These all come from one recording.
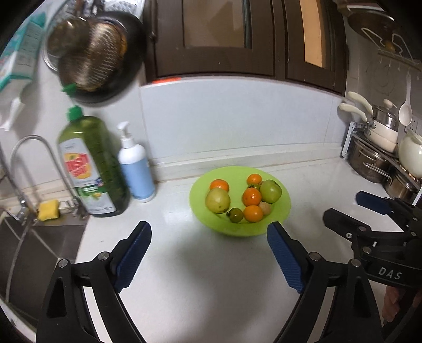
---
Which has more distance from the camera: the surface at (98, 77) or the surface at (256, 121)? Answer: I'd go with the surface at (256, 121).
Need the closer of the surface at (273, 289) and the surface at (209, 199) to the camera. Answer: The surface at (273, 289).
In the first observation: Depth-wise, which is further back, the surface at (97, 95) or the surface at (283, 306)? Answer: The surface at (97, 95) lies farther out.
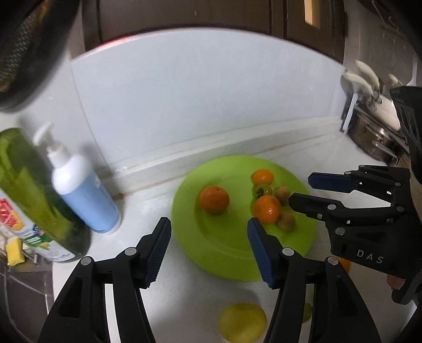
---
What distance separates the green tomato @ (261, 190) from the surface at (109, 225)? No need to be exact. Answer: I get 23 cm.
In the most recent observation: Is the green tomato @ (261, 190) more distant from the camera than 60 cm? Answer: No
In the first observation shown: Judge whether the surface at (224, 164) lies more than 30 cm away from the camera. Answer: Yes
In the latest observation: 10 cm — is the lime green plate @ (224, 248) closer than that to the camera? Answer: No
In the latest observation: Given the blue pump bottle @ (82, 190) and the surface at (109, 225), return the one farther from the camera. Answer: the surface at (109, 225)
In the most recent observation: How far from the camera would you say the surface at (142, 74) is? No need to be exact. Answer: Somewhere near 17 cm.
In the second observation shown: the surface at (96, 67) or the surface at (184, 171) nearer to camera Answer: The surface at (96, 67) is closest.
